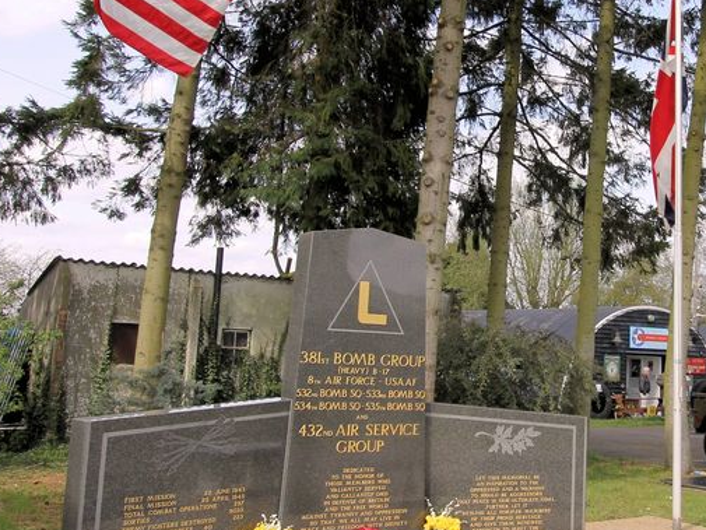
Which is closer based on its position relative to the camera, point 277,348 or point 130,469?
point 130,469

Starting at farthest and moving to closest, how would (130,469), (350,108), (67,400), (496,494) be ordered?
1. (67,400)
2. (350,108)
3. (496,494)
4. (130,469)

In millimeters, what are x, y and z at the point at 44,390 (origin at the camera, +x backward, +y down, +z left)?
(-16707, 1977, 4778)

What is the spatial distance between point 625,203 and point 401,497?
10.2m

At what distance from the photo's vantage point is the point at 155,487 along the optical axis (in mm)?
6757

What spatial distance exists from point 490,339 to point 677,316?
10.1ft

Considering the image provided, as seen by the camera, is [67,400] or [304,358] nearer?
[304,358]

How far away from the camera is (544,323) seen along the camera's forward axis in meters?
33.9

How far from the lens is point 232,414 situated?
7.06 metres

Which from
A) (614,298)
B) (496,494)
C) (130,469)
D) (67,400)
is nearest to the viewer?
(130,469)

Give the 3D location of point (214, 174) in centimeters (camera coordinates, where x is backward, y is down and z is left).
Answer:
(-1390, -126, 184)

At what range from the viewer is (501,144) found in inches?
605

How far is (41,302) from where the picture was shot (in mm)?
19623

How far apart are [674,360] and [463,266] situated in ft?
112

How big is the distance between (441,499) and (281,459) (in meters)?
1.43

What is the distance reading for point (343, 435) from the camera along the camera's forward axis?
24.5ft

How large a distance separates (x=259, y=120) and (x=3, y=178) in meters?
3.26

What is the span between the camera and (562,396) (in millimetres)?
13202

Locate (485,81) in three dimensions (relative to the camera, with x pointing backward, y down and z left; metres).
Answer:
(-15.88, -3.04, -2.21)

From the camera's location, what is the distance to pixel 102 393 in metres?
10.5

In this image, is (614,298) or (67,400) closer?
(67,400)

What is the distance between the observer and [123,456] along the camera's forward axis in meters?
6.63

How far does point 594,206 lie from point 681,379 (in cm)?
521
